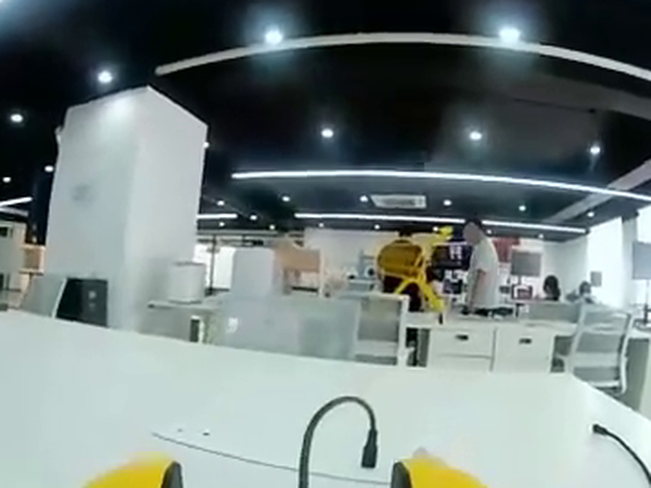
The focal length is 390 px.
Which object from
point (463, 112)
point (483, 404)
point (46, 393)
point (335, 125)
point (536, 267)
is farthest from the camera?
point (536, 267)

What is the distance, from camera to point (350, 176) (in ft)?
16.83

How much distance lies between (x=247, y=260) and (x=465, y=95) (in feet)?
8.31

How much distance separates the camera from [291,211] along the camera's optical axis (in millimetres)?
5236

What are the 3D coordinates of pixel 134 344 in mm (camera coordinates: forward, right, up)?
(942, -519, -271)

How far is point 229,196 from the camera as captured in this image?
513.9 centimetres

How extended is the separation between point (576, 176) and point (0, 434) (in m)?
5.99

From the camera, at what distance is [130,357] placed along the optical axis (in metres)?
0.78

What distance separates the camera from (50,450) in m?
0.29

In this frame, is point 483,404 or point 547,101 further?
point 547,101

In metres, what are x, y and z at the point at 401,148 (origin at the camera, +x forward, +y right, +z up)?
(4.683, 0.956, 1.187)

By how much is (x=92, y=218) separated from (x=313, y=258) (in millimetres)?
1833

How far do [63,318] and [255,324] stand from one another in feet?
6.73

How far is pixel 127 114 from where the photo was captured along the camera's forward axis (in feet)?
8.96

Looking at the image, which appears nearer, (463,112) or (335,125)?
(463,112)

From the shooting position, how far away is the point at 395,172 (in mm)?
4944

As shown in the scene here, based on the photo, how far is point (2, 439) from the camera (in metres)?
0.27

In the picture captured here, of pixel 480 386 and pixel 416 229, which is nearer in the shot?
pixel 480 386

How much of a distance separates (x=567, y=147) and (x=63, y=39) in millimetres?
5265

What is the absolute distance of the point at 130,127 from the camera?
2.71m

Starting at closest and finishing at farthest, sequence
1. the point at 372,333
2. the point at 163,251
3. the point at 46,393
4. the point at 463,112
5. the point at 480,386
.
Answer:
the point at 46,393
the point at 480,386
the point at 372,333
the point at 163,251
the point at 463,112

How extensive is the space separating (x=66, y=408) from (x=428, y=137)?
14.688 ft

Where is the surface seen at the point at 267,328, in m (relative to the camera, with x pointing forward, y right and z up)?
(1.063, -0.160, -0.236)
